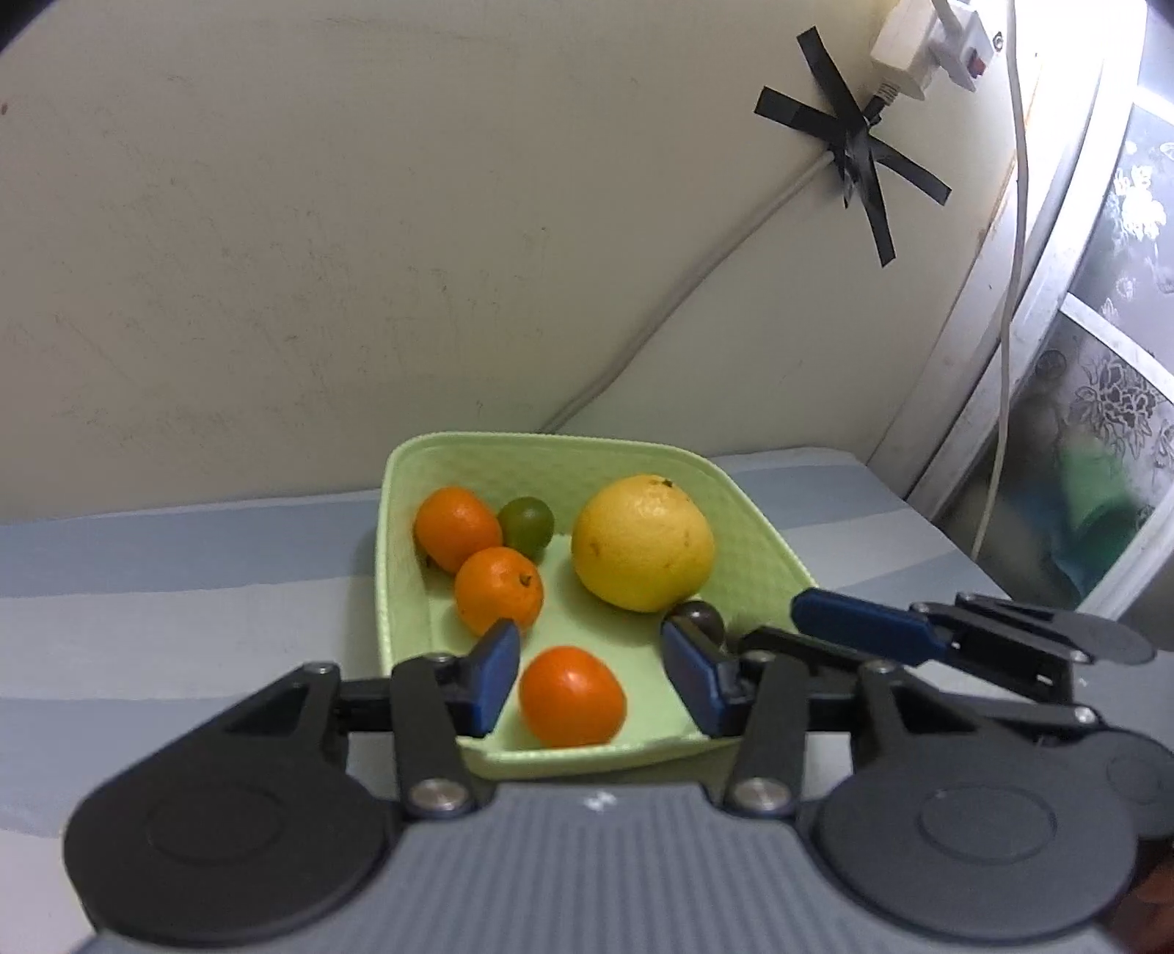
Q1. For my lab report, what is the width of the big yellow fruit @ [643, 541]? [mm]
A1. Approx. 63 millimeters.

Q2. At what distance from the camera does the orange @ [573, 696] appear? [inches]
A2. Approx. 6.7 inches.

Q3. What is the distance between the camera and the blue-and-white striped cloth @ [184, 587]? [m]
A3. Approx. 0.200 meters.

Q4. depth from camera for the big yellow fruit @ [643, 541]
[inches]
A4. Approx. 9.2 inches.

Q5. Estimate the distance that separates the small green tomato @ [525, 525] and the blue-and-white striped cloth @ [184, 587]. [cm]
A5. Approx. 17.3 centimeters.

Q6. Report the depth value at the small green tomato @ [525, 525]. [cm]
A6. Approx. 26.4 centimeters.

